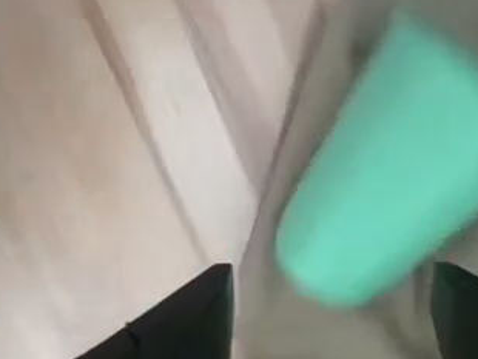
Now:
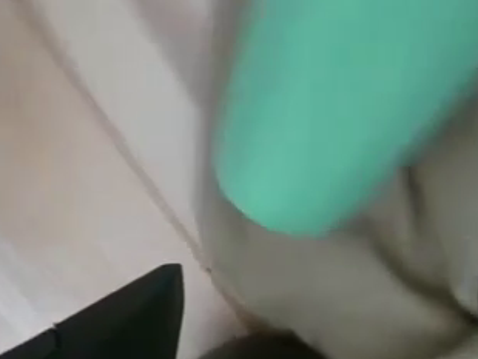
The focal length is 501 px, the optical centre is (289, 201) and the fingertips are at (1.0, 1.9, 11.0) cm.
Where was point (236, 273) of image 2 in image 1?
[262, 331]
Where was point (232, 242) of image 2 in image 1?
[264, 304]
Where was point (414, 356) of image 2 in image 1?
out of view
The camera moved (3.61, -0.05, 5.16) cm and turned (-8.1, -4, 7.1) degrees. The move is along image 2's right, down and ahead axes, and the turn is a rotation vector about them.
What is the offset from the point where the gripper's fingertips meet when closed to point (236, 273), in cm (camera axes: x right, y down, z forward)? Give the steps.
Same point in image 1: (262, 331)
Lens distortion: small
Corrected for the turn = (262, 331) rotated by (8.1, 4, -7.1) degrees = (309, 258)
Shift in x = 309 − 236 = 73 px
Pixels from centre = 309 − 289 = 20 px
Depth = (focal length × move right − pixels from centre × move ahead) ÷ shift = (501 × 3.61 − 20 × 5.16) ÷ 73 = (1808.61 − 103.2) ÷ 73 = 1705.41 ÷ 73 = 23.4 cm
Right of the camera = (x − centre x) × depth ÷ focal length = (236 − 289) × 23.4 ÷ 501 = -2.5 cm
Down from the camera = (y − centre y) × depth ÷ focal length = (273 − 201) × 23.4 ÷ 501 = 3.4 cm
From the fingertips = (right, down, depth) − fingertips = (-2.5, 3.4, 23.4) − (1.0, 1.9, 11.0) = (-3.5, 1.5, 12.4) cm
Would closing now pinch that exact spot? no
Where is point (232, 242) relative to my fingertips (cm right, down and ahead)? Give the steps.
Same point in image 1: (264, 304)
Lens distortion: small
Corrected for the turn = (264, 304) rotated by (8.1, 4, -7.1) degrees = (307, 232)
Shift in x = 307 − 232 = 75 px
Pixels from centre = 307 − 289 = 18 px
Depth = (focal length × move right − pixels from centre × move ahead) ÷ shift = (501 × 3.61 − 18 × 5.16) ÷ 75 = (1808.61 − 92.88) ÷ 75 = 1715.73 ÷ 75 = 22.9 cm
Right of the camera = (x − centre x) × depth ÷ focal length = (232 − 289) × 22.9 ÷ 501 = -2.6 cm
Down from the camera = (y − centre y) × depth ÷ focal length = (242 − 201) × 22.9 ÷ 501 = 1.9 cm
From the fingertips = (right, down, depth) − fingertips = (-2.6, 1.9, 22.9) − (1.0, 1.9, 11.0) = (-3.6, 0.0, 11.9) cm
Would closing now pinch that exact spot? no
